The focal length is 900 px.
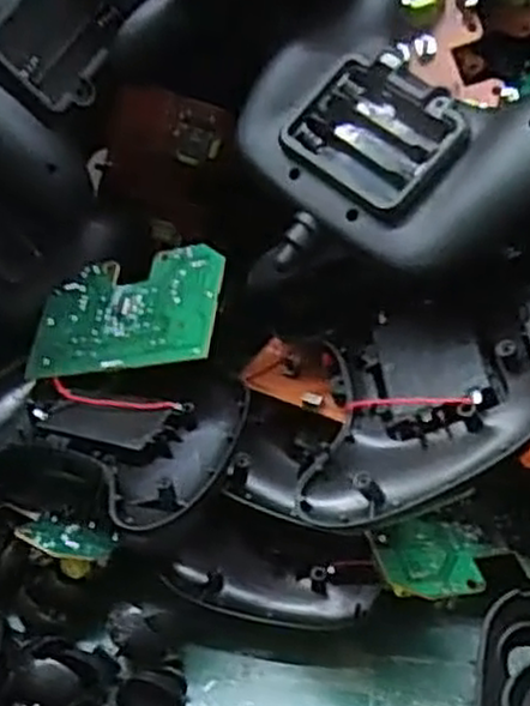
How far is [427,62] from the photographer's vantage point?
36.6cm

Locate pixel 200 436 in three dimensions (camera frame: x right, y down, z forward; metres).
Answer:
(-0.026, 0.033, 0.356)

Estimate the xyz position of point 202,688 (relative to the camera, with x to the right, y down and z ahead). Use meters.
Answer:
(-0.024, 0.127, 0.329)

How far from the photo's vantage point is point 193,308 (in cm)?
36.1

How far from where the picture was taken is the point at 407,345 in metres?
0.34

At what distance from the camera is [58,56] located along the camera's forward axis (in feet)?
1.26

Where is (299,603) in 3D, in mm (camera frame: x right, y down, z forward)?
(14, 99, 350)

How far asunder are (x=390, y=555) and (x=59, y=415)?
0.15 meters

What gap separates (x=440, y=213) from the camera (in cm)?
31.1

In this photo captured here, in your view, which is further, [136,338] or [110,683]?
[136,338]

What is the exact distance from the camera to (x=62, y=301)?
15.87 inches

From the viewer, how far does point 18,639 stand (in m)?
0.33

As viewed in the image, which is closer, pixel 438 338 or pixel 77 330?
pixel 438 338

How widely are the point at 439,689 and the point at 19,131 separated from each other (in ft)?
0.92

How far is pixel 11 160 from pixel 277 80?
0.394 ft

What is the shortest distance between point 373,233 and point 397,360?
1.86 inches

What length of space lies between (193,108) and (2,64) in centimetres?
8.7

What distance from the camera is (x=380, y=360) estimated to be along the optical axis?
336mm

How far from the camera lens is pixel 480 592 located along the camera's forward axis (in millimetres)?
316

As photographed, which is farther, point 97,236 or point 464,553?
point 97,236

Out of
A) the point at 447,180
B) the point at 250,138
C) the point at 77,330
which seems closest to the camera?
the point at 447,180

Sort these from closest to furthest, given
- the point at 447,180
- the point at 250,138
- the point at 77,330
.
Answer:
the point at 447,180
the point at 250,138
the point at 77,330

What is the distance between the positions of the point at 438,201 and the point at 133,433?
14.2cm
